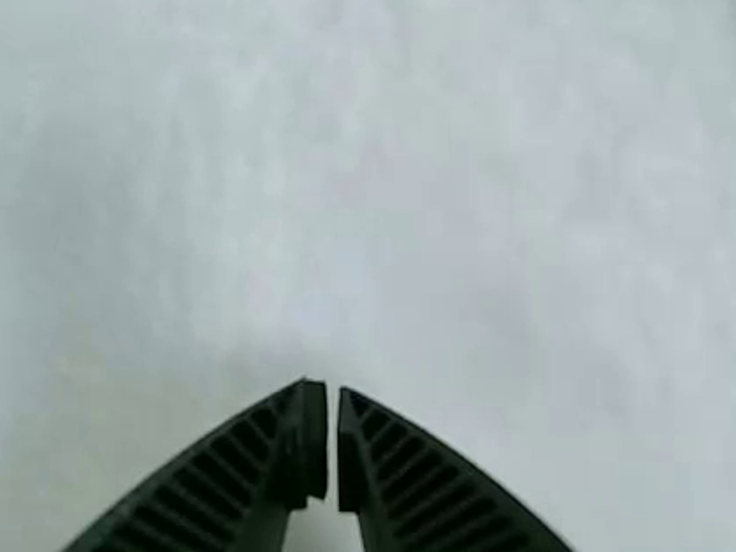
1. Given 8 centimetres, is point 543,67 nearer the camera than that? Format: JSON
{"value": false}
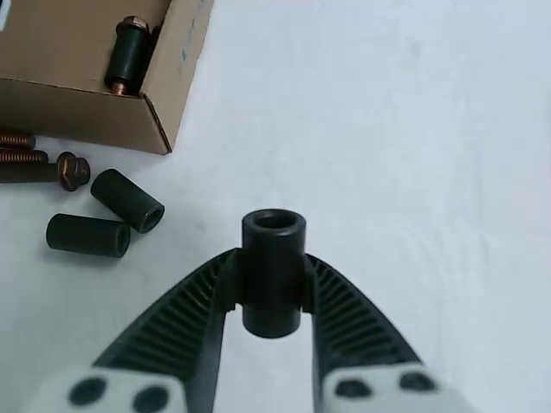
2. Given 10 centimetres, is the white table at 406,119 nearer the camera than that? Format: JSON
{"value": false}
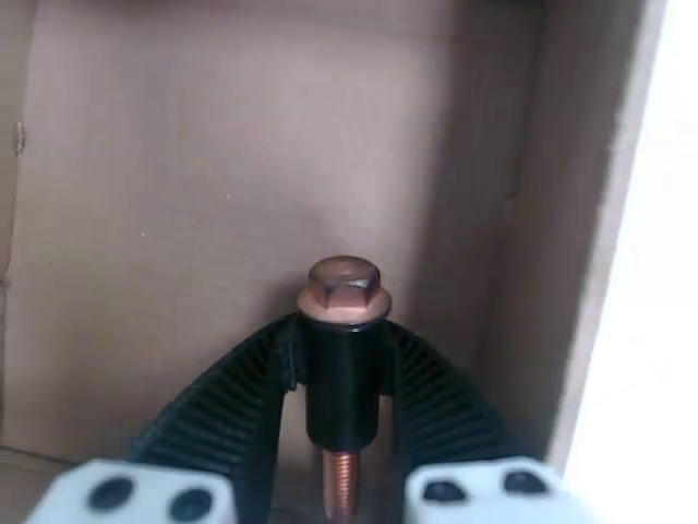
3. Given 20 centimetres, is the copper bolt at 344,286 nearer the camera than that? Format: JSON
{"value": true}
